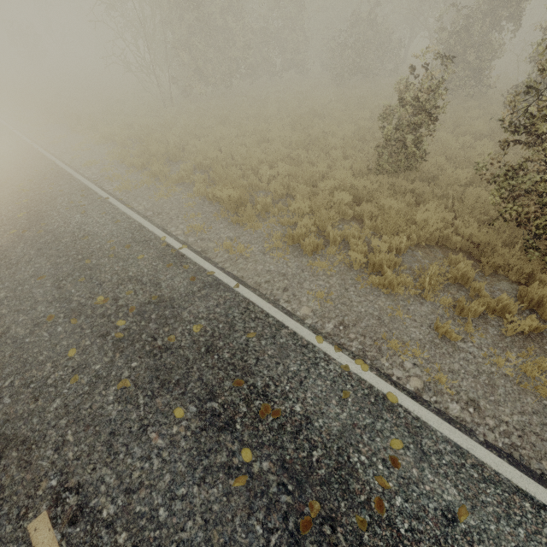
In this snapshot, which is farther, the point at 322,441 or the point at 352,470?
the point at 322,441

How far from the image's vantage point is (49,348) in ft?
14.1

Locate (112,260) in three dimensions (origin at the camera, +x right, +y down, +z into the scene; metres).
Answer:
(-3.48, -0.29, 5.91)

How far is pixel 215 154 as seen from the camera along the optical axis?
9633mm

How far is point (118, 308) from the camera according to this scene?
486 cm

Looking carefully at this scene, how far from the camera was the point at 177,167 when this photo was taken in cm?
1008

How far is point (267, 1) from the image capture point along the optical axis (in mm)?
18188

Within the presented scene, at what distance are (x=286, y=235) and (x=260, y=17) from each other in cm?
1810

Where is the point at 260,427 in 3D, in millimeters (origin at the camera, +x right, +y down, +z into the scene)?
(-163, 1897, 3363)

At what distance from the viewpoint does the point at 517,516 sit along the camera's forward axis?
8.94ft

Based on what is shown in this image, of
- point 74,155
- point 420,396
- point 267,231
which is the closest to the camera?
point 420,396

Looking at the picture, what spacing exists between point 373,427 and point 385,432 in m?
0.15

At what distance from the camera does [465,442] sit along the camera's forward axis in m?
3.23

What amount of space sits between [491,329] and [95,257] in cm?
775

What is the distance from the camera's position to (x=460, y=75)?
1320 cm

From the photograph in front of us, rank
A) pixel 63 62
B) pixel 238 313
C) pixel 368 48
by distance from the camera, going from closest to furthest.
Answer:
pixel 238 313 → pixel 368 48 → pixel 63 62

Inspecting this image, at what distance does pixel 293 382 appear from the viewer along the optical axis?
3.79m

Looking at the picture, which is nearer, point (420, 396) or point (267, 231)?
point (420, 396)

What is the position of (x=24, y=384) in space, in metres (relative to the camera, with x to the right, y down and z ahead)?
(-3.52, 1.57, 3.87)

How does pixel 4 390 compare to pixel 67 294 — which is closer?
pixel 4 390

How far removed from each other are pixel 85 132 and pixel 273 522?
56.5ft

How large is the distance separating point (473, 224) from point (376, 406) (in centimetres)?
530
